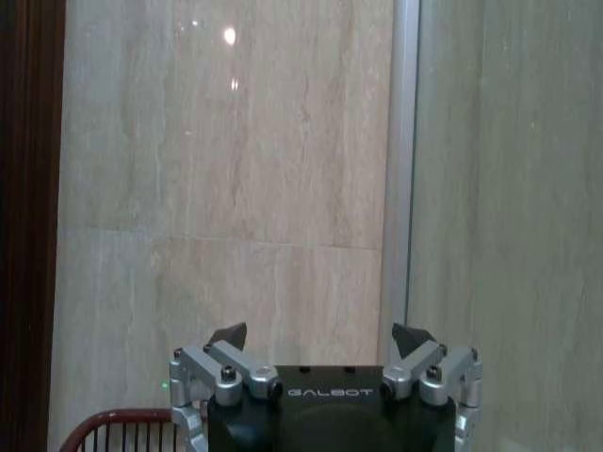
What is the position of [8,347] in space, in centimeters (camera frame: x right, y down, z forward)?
(-40.9, 11.9, 41.6)

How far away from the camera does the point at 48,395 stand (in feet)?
1.423

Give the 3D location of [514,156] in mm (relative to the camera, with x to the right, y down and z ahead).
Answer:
(402, -108, 578)

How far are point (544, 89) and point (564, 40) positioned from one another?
8.2 cm

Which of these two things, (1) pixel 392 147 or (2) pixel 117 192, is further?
(1) pixel 392 147

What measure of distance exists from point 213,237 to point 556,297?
64.6 centimetres

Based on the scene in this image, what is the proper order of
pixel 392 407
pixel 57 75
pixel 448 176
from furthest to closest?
1. pixel 448 176
2. pixel 57 75
3. pixel 392 407

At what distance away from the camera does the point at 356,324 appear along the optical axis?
519 mm

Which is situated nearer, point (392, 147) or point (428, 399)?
point (428, 399)

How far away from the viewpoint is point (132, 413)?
1.472 feet

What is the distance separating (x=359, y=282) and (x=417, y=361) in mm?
379

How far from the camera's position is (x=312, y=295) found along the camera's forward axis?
505 mm

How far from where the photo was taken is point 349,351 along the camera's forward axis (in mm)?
516

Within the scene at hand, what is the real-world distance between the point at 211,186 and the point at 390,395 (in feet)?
1.331

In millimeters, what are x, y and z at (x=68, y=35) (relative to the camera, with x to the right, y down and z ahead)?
(-344, -215, 438)

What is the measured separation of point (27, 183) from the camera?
417mm

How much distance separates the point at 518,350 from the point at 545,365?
6.1 cm

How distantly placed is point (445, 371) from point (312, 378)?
0.060 m

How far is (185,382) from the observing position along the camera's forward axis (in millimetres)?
144

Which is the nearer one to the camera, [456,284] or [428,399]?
[428,399]

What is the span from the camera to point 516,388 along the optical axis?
1.872ft

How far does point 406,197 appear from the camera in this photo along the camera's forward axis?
493 mm

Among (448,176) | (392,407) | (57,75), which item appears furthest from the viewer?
(448,176)
